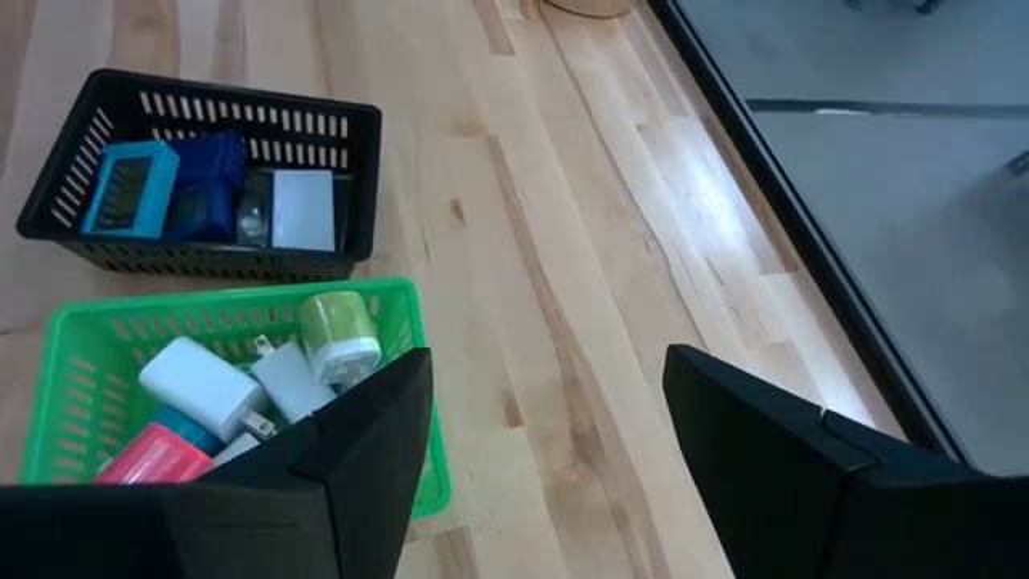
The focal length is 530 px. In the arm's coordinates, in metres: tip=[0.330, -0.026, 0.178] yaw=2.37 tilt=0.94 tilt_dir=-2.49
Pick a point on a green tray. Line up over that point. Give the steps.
Green tray: pixel (108, 335)
Going straight down, the gripper lands at: (459, 517)
Gap right in the image ≈ -0.168 m
Gap up in the image ≈ 0.062 m
Image right, in the arm's axes = (cos(yaw), sin(yaw)) = (cos(2.37), sin(2.37)) = (-0.717, 0.697)
Image up, in the arm's axes = (-sin(yaw), cos(yaw)) = (-0.697, -0.717)
Move = gap right × image right + gap up × image up = -0.168 × (-0.717, 0.697) + 0.062 × (-0.697, -0.717) = (0.077, -0.162) m
Goal = tip + move = (0.330, -0.026) + (0.077, -0.162) = (0.407, -0.188) m
Distance to move = √(0.077² + (-0.162)²) = 0.179 m
Lined up to begin with (within 0.02 m)? 0.179 ≥ 0.02, so no
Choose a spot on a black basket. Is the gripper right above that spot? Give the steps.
Black basket: pixel (309, 134)
Going straight down, the gripper lands at: (459, 517)
Gap right in the image ≈ -0.112 m
Gap up in the image ≈ 0.214 m
Image right, in the arm's axes = (cos(yaw), sin(yaw)) = (cos(2.37), sin(2.37)) = (-0.717, 0.697)
Image up, in the arm's axes = (-sin(yaw), cos(yaw)) = (-0.697, -0.717)
Move = gap right × image right + gap up × image up = -0.112 × (-0.717, 0.697) + 0.214 × (-0.697, -0.717) = (-0.069, -0.232) m
Goal = tip + move = (0.330, -0.026) + (-0.069, -0.232) = (0.261, -0.258) m
Distance to move = √((-0.069)² + (-0.232)²) = 0.242 m
Lined up (within 0.02 m)? 0.242 ≥ 0.02, so no
